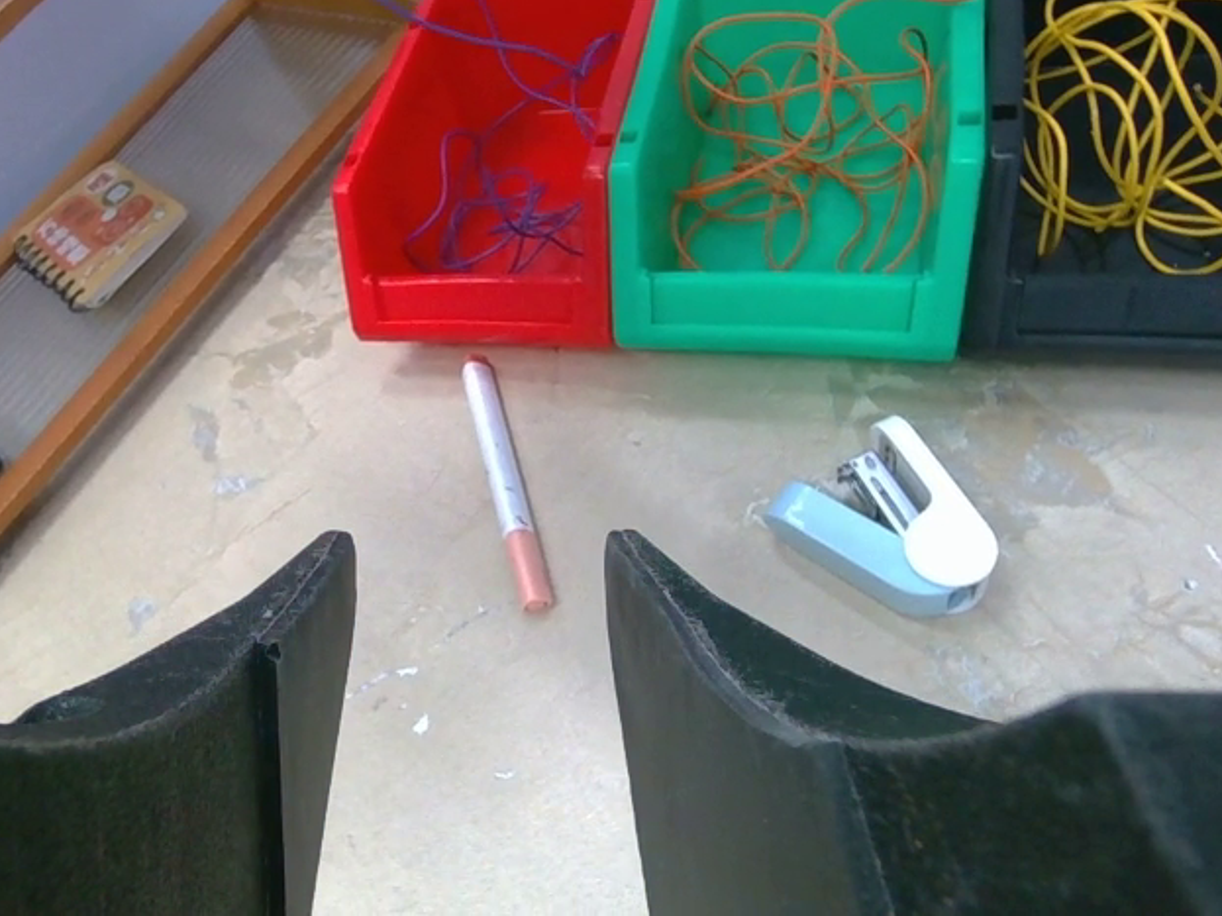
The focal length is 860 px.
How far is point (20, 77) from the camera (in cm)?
57.5
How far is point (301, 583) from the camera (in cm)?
11.4
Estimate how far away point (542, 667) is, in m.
0.31
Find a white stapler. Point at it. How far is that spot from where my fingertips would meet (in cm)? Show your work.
Where the fingertips would meet: pixel (477, 546), depth ≈ 15.0 cm
White stapler: pixel (901, 538), depth ≈ 26.8 cm
Ahead = object depth - fingertip depth = 26.8 - 15.0 = 11.8 cm
Right of the fingertips ≈ 13.3 cm
Down from the fingertips ≈ 1.0 cm
Straight-line distance = sqrt(ahead^2 + right^2 + down^2) = sqrt(11.8^2 + 13.3^2 + 1.0^2) = 17.8 cm
